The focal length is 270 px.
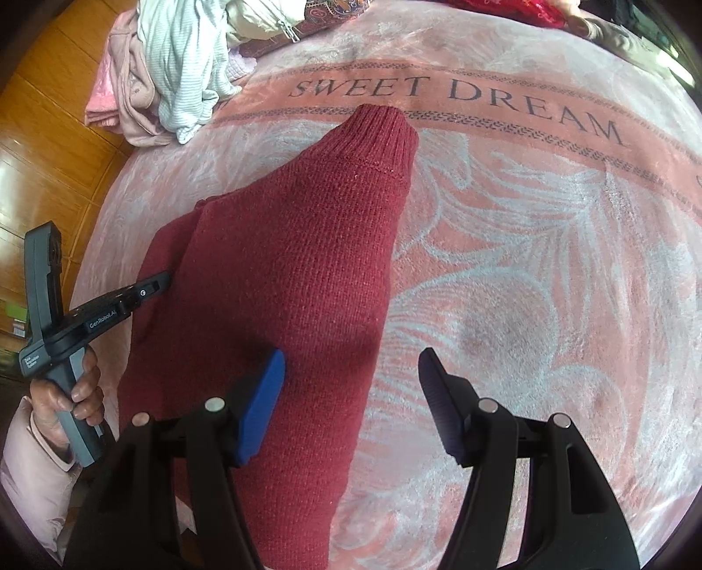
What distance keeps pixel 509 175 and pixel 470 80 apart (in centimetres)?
14.4

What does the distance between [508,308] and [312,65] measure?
1.357 feet

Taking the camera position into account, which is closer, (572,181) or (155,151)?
(572,181)

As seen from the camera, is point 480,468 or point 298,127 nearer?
point 480,468

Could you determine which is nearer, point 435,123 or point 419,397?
point 419,397

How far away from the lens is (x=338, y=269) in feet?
0.44

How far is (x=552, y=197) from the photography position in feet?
0.48

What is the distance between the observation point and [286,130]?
267 mm

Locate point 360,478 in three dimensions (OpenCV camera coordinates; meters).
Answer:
(0.005, 0.125, 0.144)

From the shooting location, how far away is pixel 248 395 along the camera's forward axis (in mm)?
82

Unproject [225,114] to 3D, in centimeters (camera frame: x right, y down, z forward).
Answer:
(-21.2, -28.8, 34.0)

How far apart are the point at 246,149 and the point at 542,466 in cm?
37.2

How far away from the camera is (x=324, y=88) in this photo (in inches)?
10.73

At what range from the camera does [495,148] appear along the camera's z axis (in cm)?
17.0

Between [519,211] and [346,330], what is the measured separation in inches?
5.56

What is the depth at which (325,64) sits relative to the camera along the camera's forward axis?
29.3cm

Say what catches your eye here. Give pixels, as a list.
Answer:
- sweater (285, 272)

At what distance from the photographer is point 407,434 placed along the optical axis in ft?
0.47
